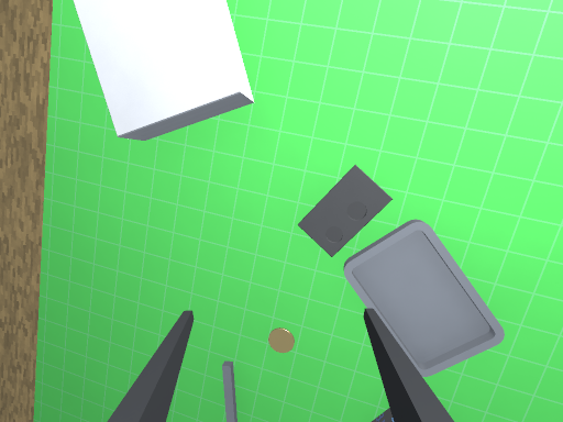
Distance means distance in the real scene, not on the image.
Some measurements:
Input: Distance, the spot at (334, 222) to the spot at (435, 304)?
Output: 108 millimeters
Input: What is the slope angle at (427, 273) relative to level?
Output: 0 deg
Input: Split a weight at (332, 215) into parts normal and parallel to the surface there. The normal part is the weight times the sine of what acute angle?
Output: 90 deg
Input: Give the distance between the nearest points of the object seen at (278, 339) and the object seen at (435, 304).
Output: 75 millimeters
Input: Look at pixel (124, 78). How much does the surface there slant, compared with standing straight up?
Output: 90 deg
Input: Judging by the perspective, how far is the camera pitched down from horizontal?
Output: 76 deg
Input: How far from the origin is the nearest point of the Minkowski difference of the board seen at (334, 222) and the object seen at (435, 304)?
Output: 12 millimeters
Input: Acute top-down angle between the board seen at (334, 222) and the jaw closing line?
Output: 47 deg
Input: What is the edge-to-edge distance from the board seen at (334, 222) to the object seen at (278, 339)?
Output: 85 millimeters
